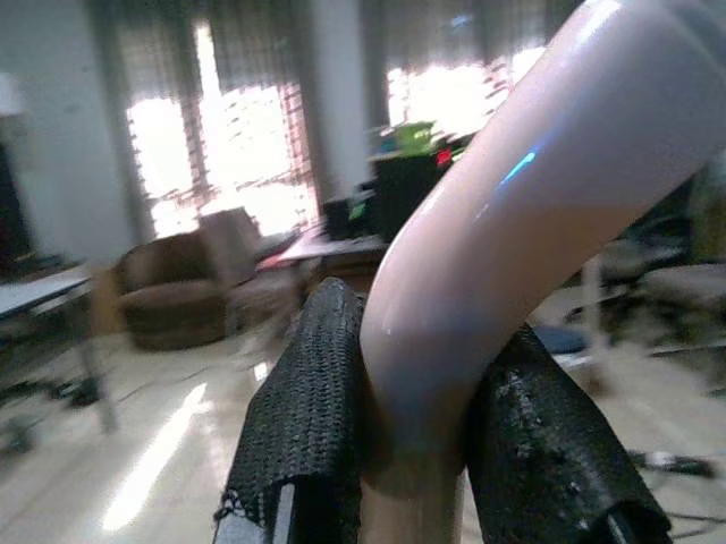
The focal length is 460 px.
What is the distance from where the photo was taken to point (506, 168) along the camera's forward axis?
2.39 inches

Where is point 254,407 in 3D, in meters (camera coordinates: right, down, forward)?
(-0.015, 0.019, 0.063)

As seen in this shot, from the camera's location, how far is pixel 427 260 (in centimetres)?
6.4

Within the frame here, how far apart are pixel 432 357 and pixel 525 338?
0.74 inches

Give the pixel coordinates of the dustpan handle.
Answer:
(534, 193)

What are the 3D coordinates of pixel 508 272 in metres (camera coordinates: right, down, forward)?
(0.019, 0.001, 0.061)

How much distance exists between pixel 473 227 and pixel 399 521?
54 millimetres

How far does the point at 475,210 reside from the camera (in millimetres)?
61

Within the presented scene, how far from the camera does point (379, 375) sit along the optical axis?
69mm

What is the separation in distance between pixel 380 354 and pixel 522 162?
33mm

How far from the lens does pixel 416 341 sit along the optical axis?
2.55 inches

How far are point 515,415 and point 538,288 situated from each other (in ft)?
0.06

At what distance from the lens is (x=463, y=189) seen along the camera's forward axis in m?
0.06

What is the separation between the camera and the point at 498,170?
6.1cm

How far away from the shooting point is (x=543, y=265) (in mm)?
61
